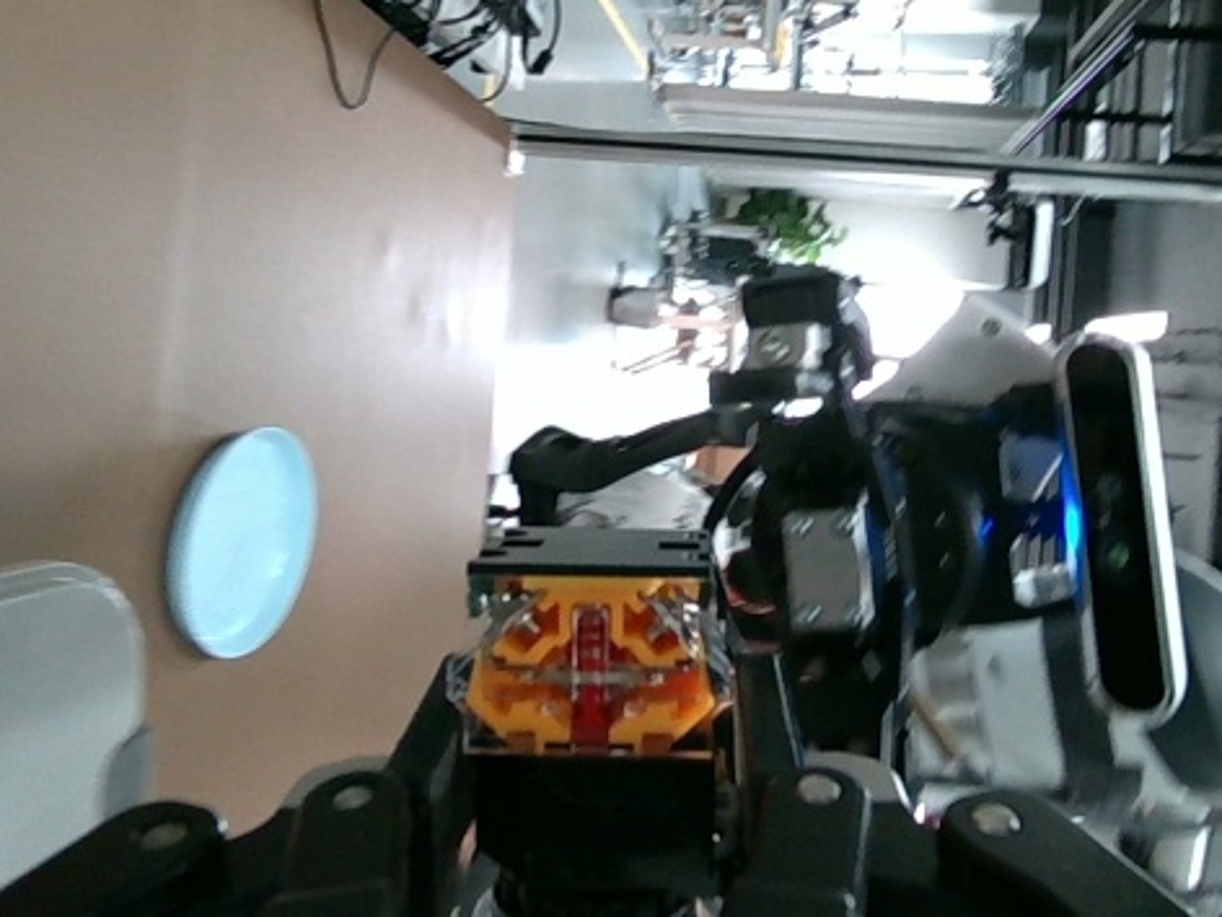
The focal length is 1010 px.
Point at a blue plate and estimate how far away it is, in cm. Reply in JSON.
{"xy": [244, 527], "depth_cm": 82.2}
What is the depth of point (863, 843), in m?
0.11
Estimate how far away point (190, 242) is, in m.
0.73
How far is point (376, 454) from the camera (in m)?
1.08
